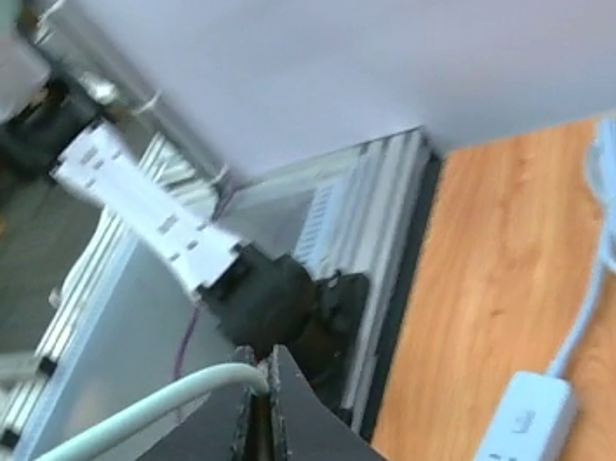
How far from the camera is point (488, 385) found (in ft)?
1.737

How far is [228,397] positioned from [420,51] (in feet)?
2.155

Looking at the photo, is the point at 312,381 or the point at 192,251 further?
the point at 312,381

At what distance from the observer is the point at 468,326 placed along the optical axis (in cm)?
57.7

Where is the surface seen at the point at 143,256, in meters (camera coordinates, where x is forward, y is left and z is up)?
(0.998, 0.247, -0.039)

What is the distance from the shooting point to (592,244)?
560 mm

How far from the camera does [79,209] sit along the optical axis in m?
3.706

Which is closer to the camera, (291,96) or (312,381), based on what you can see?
(312,381)

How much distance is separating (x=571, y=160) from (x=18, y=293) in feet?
11.050

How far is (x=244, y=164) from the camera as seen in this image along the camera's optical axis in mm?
936

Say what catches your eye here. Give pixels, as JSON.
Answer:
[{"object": "cable", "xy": [140, 411]}]

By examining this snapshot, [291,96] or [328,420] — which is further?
[291,96]

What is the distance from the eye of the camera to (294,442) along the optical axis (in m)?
0.088

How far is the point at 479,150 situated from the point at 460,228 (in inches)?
4.11

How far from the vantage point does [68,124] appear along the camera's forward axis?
1.986 ft

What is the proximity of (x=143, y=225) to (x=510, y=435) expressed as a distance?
0.333 m

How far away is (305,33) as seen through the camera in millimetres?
739

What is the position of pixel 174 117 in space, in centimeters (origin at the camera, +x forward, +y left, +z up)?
(88.5, 17.5, 14.7)
